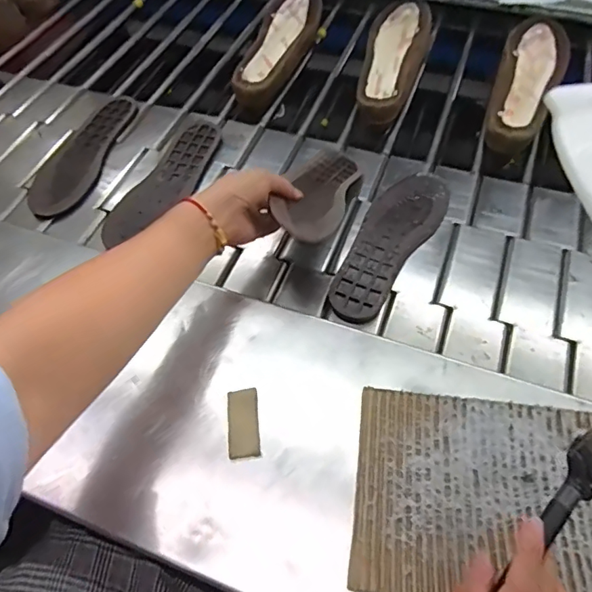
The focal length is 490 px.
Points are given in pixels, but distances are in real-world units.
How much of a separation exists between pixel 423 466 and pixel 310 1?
749mm

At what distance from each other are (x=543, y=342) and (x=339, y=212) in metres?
0.257

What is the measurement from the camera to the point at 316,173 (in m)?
0.605

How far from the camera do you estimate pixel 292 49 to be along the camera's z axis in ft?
2.520

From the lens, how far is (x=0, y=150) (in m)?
0.727

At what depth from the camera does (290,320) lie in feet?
1.621

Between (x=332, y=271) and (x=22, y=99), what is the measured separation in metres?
0.625

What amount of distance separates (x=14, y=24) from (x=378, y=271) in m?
0.892

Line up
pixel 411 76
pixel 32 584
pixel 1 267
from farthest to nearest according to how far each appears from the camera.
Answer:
pixel 411 76, pixel 1 267, pixel 32 584

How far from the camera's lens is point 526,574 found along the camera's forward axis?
0.304 meters

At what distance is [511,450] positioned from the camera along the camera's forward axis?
416 millimetres

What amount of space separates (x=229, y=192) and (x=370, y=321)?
0.683 ft

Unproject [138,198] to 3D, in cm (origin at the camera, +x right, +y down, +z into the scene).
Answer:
(-21.5, -13.3, 65.6)

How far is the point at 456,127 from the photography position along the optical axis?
1059 mm

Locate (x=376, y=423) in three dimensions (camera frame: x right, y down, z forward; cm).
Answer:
(7.1, 11.2, 43.2)

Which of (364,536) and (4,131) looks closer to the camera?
(364,536)

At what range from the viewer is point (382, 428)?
430 millimetres

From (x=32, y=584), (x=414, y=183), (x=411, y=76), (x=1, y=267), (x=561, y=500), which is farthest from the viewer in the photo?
(x=411, y=76)

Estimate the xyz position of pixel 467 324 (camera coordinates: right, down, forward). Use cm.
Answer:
(18.8, 3.0, 53.5)

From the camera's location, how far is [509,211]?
24.37 inches

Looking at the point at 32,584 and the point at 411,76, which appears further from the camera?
the point at 411,76

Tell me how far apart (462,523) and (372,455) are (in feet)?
0.275

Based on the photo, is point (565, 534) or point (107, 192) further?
point (107, 192)
